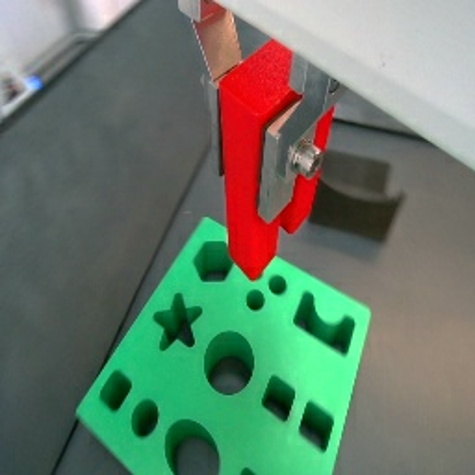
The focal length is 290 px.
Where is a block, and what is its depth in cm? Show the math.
Location: (290, 344)
Opposite edges: (133, 324), (340, 440)
Apparent size = √((340 − 133)² + (440 − 324)²) = 237 px
Actual size ≈ 23.0 cm
Depth = focal length × actual size ÷ apparent size = 290 × 23.0 ÷ 237 = 28.1 cm
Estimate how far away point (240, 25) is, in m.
0.62
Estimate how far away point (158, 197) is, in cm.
45.6
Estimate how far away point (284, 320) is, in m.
0.33
